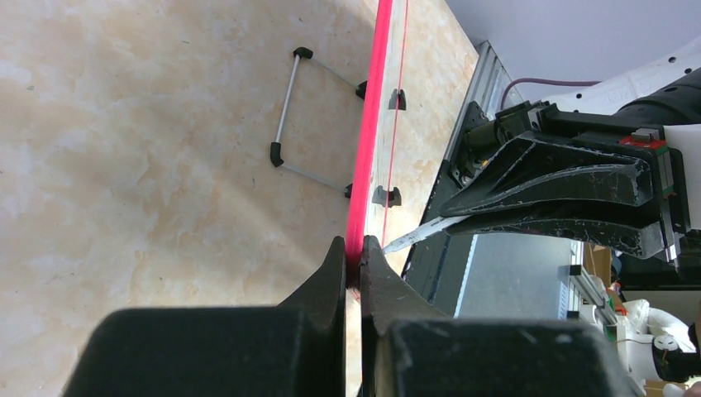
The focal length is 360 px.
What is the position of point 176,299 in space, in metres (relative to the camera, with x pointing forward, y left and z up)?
(0.290, 0.147, -0.082)

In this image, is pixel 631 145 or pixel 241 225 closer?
pixel 631 145

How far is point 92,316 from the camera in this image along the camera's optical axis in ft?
0.825

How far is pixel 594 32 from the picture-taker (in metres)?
0.718

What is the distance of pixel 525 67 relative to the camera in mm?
825

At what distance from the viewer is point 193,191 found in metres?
0.316

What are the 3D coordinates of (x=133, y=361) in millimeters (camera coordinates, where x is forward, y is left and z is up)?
(31, 20, -14)

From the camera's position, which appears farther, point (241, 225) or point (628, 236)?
point (241, 225)

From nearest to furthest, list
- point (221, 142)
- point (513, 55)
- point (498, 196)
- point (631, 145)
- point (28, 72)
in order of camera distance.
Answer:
point (631, 145), point (498, 196), point (28, 72), point (221, 142), point (513, 55)

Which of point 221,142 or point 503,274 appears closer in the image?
point 221,142

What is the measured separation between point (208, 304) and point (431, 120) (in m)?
0.446

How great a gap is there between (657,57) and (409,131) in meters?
0.577

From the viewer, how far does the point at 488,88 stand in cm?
76.4

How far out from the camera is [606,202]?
19.8 cm

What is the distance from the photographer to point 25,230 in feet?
0.777

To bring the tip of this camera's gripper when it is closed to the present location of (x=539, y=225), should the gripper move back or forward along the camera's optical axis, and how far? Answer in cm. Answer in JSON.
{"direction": "forward", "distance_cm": 7.6}

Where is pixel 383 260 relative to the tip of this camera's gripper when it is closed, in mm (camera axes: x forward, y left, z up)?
(-35, -9, 0)

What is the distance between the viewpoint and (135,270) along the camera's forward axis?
0.902 feet

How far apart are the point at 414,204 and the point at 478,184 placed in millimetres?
263

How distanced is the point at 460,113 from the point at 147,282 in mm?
575

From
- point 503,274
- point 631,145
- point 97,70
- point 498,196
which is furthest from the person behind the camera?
point 503,274

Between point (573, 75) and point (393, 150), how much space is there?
22.16 inches

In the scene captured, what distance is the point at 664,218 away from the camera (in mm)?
181

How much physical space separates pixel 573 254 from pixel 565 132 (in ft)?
2.687

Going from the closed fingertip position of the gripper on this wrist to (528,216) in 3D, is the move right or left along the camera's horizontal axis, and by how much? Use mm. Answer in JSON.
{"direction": "right", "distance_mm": 110}

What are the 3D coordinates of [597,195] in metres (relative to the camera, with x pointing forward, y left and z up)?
(0.190, -0.129, 0.002)

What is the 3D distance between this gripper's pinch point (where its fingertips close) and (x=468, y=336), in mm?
118
